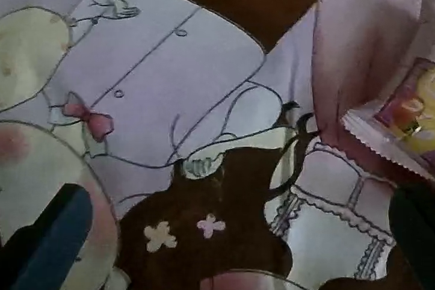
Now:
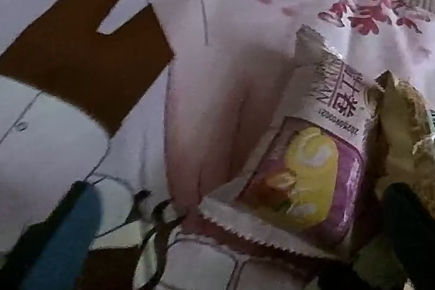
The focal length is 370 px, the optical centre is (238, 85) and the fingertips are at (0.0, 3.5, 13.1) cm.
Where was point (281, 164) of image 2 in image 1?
[414, 92]
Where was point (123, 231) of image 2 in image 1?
[269, 135]
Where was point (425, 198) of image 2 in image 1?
out of view
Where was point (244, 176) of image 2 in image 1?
[381, 99]
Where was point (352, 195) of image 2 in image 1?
out of view
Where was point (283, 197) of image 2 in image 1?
[412, 120]
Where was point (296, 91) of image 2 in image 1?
[424, 40]
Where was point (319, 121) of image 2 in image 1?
out of view
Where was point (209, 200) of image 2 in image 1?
[350, 115]
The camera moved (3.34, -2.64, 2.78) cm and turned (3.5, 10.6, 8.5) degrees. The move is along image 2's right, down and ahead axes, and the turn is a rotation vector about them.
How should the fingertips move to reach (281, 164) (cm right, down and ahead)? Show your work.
In image 1: (414, 92)
Lens distortion: large, but it mostly cancels out here
With the camera's turn undone = (414, 92) rotated by (-3.5, -10.6, -8.5) degrees = (337, 94)
Disparity in y = 94 - 164 = -70 px
Pixels from centre = 94 - 85 = 9 px
Depth = (focal length × move down - pixels from centre × move ahead) / disparity = (370 × (-2.64) - 9 × 2.78) / (-70) = (-976.8 - 25.02) / (-70) = -1001.82 / (-70) = 14.3 cm
Right of the camera = (x - centre x) × depth / focal length = (281 - 238) × 14.3 / 370 = 1.7 cm
Down from the camera = (y - centre y) × depth / focal length = (164 - 85) × 14.3 / 370 = 3.1 cm
Offset = (right, down, depth) - fingertips = (1.7, 3.1, 14.3) - (0.0, 3.5, 13.1) = (1.7, -0.4, 1.2) cm
Would closing now pinch that exact spot? maybe
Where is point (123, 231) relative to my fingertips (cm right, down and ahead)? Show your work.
In image 1: (269, 135)
Lens distortion: too large to triangulate
Estimated depth ≈ 13.4 cm
Right of the camera ≈ -4.6 cm
Down from the camera ≈ 5.8 cm
Offset = (right, down, depth) - fingertips = (-4.6, 5.8, 13.4) - (0.0, 3.5, 13.1) = (-4.6, 2.3, 0.3) cm
Would closing now pinch that exact spot? no
